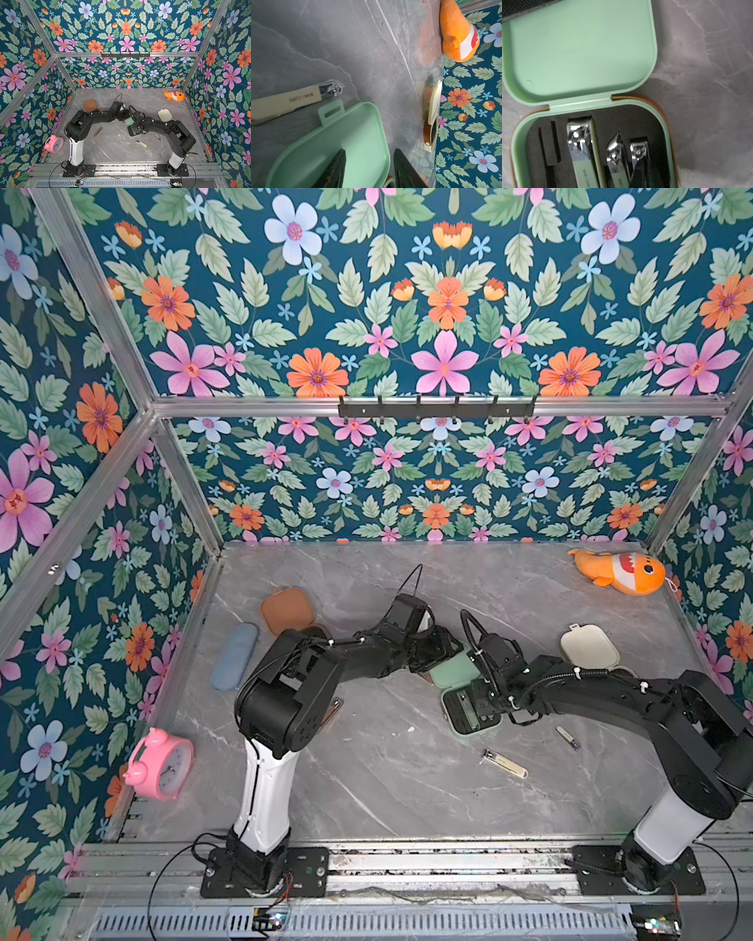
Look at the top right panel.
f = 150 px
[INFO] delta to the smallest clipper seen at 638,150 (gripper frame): left by 0.0 cm; up by 1.2 cm; forward by 0.4 cm
